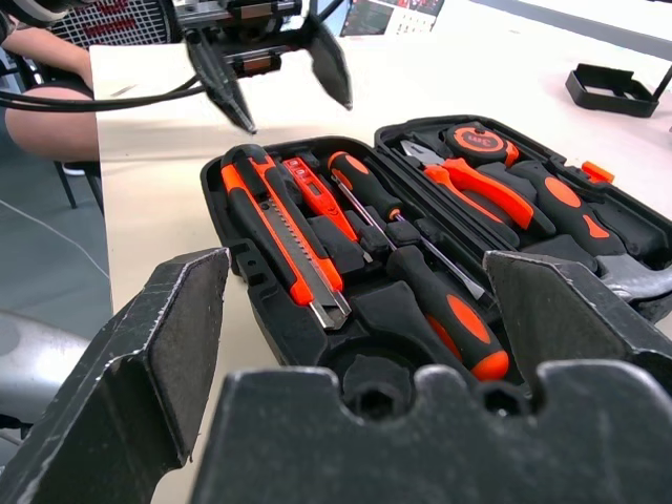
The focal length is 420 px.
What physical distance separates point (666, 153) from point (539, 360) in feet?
1.744

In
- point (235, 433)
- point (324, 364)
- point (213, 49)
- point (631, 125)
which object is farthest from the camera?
point (631, 125)

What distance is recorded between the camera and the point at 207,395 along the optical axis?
79 millimetres

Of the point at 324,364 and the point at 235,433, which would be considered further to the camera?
the point at 324,364

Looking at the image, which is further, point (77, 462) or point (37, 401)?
point (37, 401)

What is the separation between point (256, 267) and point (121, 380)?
17.6cm

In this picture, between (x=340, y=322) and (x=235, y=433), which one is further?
(x=340, y=322)

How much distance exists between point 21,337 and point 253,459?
424mm

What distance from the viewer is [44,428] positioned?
0.168 feet

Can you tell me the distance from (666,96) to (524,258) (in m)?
0.763

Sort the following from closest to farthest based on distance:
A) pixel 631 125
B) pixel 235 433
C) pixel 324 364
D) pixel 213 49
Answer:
pixel 235 433, pixel 324 364, pixel 213 49, pixel 631 125

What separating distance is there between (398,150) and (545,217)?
0.146 meters

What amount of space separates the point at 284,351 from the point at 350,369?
33 mm

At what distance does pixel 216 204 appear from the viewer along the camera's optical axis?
11.10 inches

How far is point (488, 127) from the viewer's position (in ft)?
1.351

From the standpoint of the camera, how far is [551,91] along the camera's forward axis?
23.80 inches

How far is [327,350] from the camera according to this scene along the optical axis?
0.667 ft

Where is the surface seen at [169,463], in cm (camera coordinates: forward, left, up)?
(6.6, 2.6, -3.4)

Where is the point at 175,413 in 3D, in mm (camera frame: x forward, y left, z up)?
(64, 24, -25)

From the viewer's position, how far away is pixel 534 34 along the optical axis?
32.10 inches

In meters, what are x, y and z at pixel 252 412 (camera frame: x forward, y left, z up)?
(0.047, 0.009, -0.018)

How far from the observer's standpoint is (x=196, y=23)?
0.253 meters

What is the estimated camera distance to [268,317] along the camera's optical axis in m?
0.210
